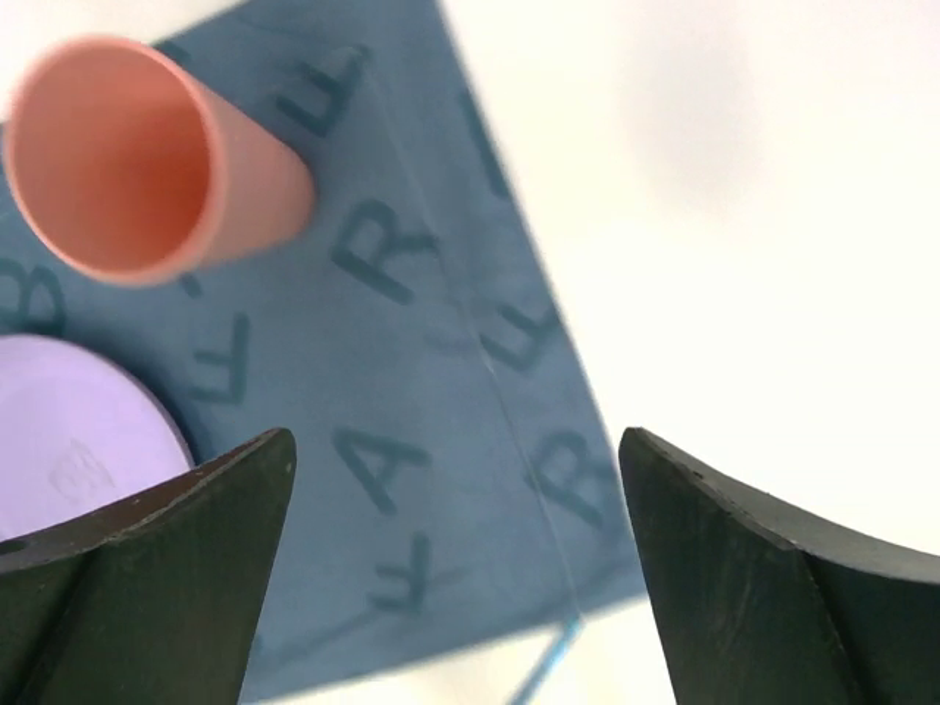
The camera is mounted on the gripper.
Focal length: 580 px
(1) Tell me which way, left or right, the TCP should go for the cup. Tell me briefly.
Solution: It's left for the cup.
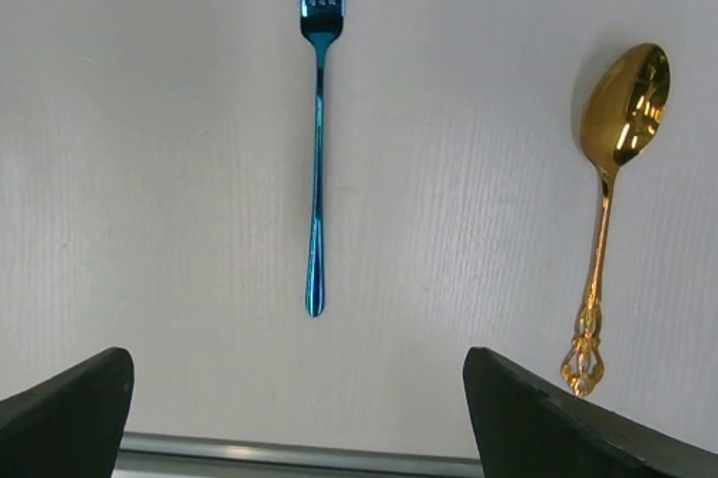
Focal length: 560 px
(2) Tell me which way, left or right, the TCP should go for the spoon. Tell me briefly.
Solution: It's right for the spoon.
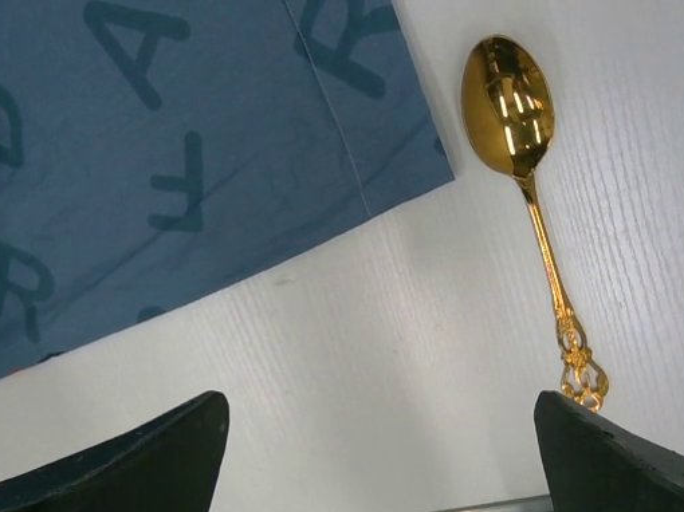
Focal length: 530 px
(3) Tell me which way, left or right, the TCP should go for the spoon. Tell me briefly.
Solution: It's right for the spoon.
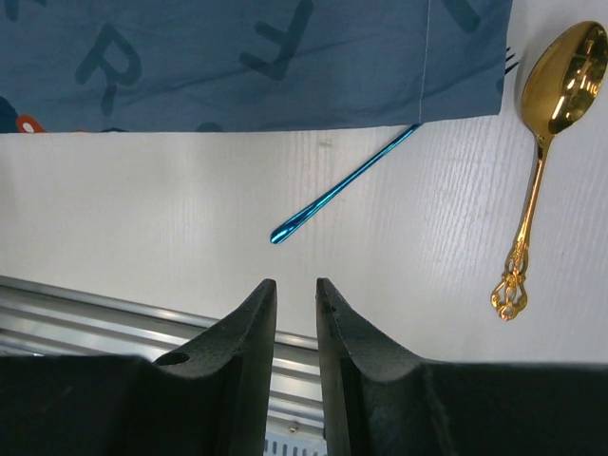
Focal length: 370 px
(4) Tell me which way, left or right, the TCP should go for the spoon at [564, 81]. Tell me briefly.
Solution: It's right for the spoon at [564, 81].
